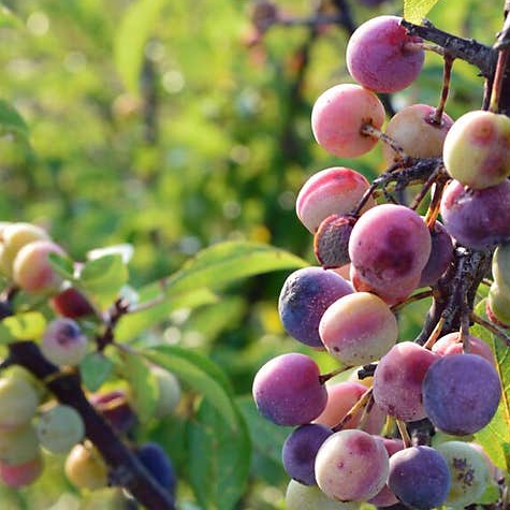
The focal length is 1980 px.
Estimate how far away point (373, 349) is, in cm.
54.1
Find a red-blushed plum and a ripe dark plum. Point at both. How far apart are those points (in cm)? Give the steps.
Red-blushed plum: at (389, 250), depth ≈ 51.5 cm
Ripe dark plum: at (482, 215), depth ≈ 50.7 cm
Offset in the image plane ≈ 2.5 cm
Depth offset = 51.5 − 50.7 = 0.8 cm
Distance = √(offset in the image plane² + depth offset²) = √(2.5² + 0.8²) = 2.6 cm
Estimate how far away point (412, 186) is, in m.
0.57
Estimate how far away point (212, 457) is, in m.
0.80
